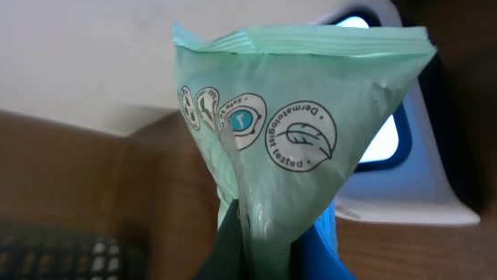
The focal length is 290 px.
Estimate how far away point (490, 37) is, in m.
0.176
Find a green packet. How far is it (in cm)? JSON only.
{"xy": [292, 90], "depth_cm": 7.7}
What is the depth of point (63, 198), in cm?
72.1
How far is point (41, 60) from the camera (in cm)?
36.7
